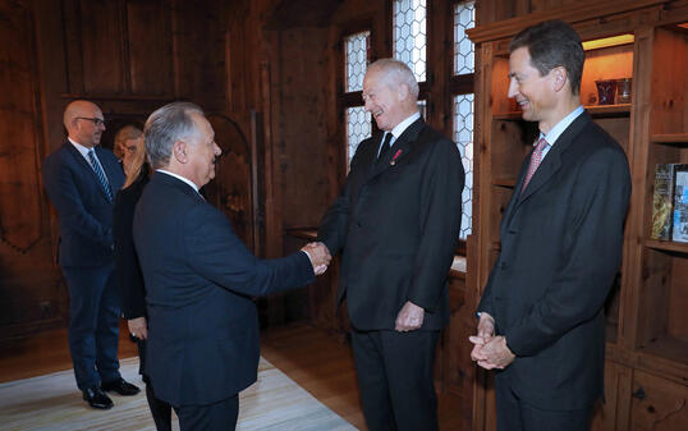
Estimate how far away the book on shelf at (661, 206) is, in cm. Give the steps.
Endpoints: (664, 163), (660, 240)
Actual size ≈ 29.7 cm
Size in pixels = sqrt((664 - 660)^2 + (240 - 163)^2) = 77 px
Focal length ≈ 550 px
Depth = focal length * actual size / size in pixels = 550 * 29.7 / 77 = 212.1 cm
